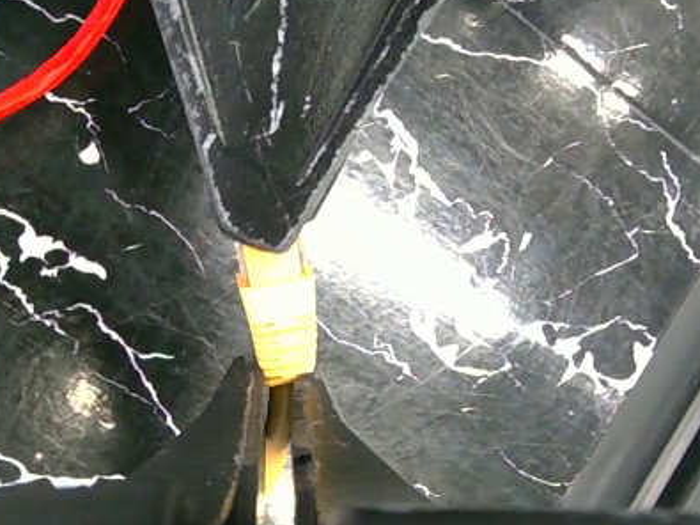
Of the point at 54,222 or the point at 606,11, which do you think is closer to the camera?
the point at 54,222

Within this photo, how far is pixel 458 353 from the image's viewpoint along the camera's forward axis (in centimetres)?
23.3

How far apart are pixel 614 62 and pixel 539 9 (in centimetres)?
3.2

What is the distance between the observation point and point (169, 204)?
20.6 centimetres

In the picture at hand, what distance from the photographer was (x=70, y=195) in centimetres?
19.8

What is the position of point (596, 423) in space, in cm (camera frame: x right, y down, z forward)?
(8.7, 5.7, 24.9)

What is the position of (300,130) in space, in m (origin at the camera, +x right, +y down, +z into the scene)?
(-0.007, -0.019, 0.103)

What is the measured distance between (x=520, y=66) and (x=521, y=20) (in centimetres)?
1.5

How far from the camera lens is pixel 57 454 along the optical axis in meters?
0.200

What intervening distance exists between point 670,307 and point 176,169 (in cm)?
17.8

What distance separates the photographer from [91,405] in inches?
7.97

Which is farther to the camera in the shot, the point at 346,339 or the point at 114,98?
the point at 346,339

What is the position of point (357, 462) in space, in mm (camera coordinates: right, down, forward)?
(1, 27, 92)

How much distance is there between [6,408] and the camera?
7.71 inches

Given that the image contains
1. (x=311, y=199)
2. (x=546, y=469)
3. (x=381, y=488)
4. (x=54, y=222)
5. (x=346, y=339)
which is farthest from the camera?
(x=546, y=469)

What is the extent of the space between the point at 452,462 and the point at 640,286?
0.090m

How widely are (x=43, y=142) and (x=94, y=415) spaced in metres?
0.083

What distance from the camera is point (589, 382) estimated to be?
0.812ft

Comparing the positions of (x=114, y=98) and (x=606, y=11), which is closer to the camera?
(x=114, y=98)

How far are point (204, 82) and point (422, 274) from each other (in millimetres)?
139

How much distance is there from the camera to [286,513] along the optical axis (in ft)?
0.725

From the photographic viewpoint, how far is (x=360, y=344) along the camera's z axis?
224 millimetres

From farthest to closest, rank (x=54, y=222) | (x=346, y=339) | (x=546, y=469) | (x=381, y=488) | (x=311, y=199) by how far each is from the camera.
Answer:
(x=546, y=469) > (x=346, y=339) > (x=54, y=222) > (x=311, y=199) > (x=381, y=488)
